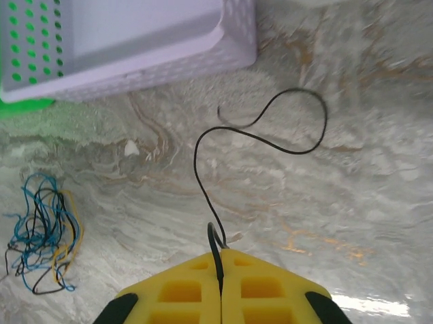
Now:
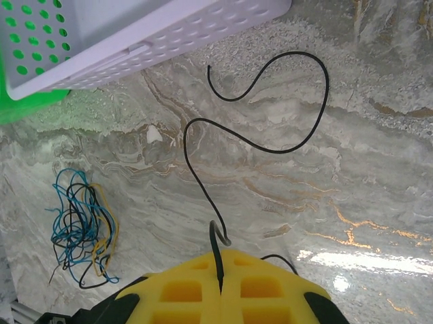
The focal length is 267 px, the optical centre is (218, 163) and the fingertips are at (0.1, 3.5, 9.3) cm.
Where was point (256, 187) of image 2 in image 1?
[217, 199]
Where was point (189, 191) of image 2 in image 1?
[158, 201]
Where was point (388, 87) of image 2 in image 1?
[320, 128]
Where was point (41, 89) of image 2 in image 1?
[35, 96]
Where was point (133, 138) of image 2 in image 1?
[111, 150]
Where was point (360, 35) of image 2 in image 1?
[303, 89]
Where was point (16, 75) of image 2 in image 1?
[10, 81]
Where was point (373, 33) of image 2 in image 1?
[311, 89]
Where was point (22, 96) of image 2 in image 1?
[13, 100]
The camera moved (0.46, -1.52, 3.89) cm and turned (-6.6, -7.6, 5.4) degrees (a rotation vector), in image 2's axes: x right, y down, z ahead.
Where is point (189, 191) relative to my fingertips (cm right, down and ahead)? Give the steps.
Same point in image 1: (158, 201)
Lens distortion: small
Without the rotation = (158, 201) rotated by (6.6, 7.6, -5.4) degrees = (197, 173)
Shift in y = 173 - 191 = -18 px
Pixels from centre = 173 - 163 = 10 px
Depth = (focal length · move down - pixels from centre · move ahead) / shift = (267 · (-1.52) - 10 · 3.89) / (-18) = (-405.84 - 38.9) / (-18) = -444.74 / (-18) = 24.7 cm
Right of the camera = (x - centre x) · depth / focal length = (189 - 218) · 24.7 / 267 = -2.7 cm
Down from the camera = (y - centre y) · depth / focal length = (191 - 163) · 24.7 / 267 = 2.6 cm
Offset = (right, down, depth) - fingertips = (-2.7, 2.6, 24.7) - (0.1, 3.5, 9.3) = (-2.8, -0.9, 15.4) cm
Is that point where the fingertips would close? no
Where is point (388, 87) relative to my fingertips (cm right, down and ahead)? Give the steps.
Same point in image 1: (320, 128)
Lens distortion: small
Without the rotation = (320, 128) rotated by (6.6, 7.6, -5.4) degrees = (361, 81)
Shift in x = 361 - 388 = -27 px
Pixels from centre = 361 - 218 = 143 px
Depth = (focal length · move right - pixels from centre · move ahead) / shift = (267 · 0.46 - 143 · 3.89) / (-27) = (122.82 - 556.27) / (-27) = -433.45 / (-27) = 16.1 cm
Right of the camera = (x - centre x) · depth / focal length = (388 - 218) · 16.1 / 267 = 10.3 cm
Down from the camera = (y - centre y) · depth / focal length = (87 - 163) · 16.1 / 267 = -4.6 cm
Offset = (right, down, depth) - fingertips = (10.3, -4.6, 16.1) - (0.1, 3.5, 9.3) = (10.2, -8.1, 6.8) cm
Is that point where the fingertips would close? no
